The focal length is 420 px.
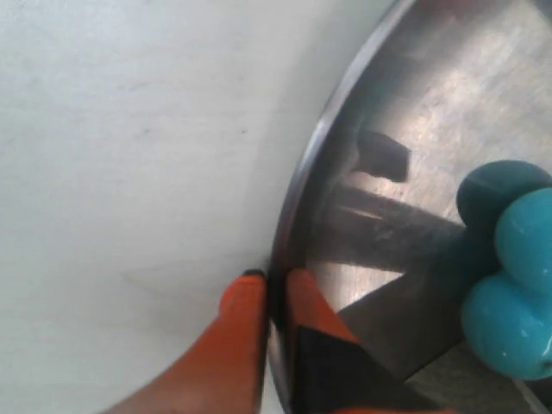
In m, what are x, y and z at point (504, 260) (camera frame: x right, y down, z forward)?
(0.062, 0.020, 0.116)

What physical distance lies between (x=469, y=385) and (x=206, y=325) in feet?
0.293

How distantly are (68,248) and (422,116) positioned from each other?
10.4 cm

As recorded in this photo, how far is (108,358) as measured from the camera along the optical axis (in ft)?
0.442

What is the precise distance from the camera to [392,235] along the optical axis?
0.410 ft

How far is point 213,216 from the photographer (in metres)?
0.121

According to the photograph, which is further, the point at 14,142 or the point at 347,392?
the point at 14,142

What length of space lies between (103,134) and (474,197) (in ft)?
0.344

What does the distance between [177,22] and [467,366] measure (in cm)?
13.5

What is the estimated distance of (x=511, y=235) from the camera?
0.371ft

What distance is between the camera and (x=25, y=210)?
0.375 feet

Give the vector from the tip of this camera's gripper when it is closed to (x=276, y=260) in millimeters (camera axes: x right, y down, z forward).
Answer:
(-1, -11, 1)

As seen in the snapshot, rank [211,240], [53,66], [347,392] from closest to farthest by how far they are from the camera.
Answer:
[347,392] < [53,66] < [211,240]

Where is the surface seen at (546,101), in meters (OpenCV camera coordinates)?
(0.075, -0.024, 0.119)

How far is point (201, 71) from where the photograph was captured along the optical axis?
4.21 inches

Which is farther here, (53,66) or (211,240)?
(211,240)

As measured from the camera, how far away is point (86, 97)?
106mm

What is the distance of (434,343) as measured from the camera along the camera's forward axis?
0.137m

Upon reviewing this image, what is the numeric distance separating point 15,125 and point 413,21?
10.2cm

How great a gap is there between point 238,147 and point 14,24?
0.059 meters

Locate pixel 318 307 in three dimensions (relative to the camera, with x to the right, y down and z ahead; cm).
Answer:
(1.0, 2.6, 9.4)

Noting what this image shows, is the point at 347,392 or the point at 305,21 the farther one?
the point at 305,21

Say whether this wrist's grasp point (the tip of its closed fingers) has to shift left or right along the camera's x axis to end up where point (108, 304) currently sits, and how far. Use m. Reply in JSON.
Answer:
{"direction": "left", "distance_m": 0.051}

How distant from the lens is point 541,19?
0.365ft

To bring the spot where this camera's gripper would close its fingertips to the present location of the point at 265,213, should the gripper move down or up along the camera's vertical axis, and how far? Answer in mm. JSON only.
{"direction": "up", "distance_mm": 24}

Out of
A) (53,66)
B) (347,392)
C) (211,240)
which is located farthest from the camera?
(211,240)

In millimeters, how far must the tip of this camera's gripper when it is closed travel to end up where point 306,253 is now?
15
